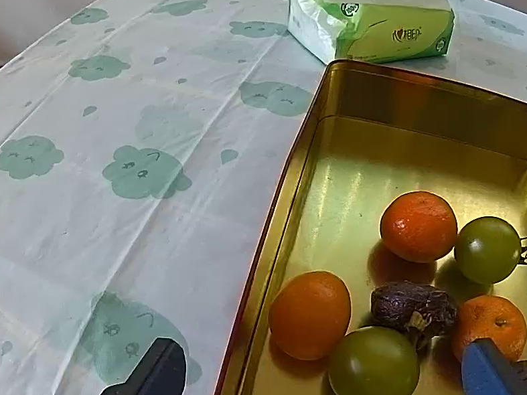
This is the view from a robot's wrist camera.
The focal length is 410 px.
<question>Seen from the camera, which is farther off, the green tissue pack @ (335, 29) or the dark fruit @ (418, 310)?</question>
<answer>green tissue pack</answer>
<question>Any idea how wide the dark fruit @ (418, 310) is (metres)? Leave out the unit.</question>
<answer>0.023</answer>
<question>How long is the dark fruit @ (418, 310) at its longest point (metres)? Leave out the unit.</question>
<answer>0.037</answer>
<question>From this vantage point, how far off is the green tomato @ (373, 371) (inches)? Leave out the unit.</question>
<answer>6.0</answer>
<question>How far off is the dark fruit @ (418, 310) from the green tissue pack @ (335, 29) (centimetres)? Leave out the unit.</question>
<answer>24.8</answer>
